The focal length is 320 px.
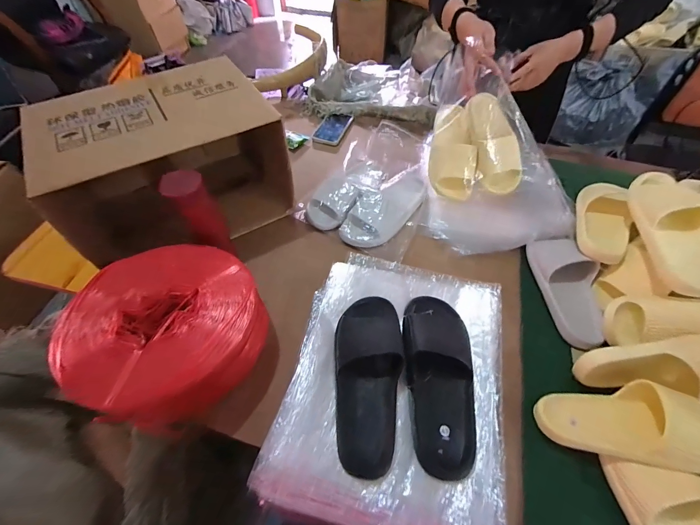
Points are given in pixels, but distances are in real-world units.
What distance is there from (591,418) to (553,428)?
0.186ft

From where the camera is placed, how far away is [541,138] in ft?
3.576

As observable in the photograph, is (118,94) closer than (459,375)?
No

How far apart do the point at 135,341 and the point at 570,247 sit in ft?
2.698

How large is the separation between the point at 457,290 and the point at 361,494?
1.196 feet

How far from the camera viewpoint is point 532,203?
2.532 feet

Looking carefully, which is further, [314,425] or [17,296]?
[17,296]

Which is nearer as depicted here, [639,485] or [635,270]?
[639,485]

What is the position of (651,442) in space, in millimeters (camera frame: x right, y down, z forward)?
(419, 250, 442)

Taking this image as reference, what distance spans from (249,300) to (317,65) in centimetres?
102.1

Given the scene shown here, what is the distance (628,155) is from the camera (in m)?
1.450

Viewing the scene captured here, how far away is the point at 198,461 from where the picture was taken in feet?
2.032

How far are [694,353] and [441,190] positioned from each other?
0.531 meters

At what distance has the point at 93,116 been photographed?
0.571 meters

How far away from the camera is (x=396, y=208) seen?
29.22 inches

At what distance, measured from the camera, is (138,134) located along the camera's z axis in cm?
55.9

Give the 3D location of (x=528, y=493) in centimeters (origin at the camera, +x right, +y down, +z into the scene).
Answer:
(56.9, 73.6, 101.4)

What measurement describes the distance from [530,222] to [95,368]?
0.897 m

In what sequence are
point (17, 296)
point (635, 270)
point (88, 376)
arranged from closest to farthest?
1. point (88, 376)
2. point (635, 270)
3. point (17, 296)

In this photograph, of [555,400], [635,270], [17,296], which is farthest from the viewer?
[17,296]

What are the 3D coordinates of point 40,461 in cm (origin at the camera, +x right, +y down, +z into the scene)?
(-65.5, 42.1, 67.2)

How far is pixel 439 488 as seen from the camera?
434 mm

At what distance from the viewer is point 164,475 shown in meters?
0.560
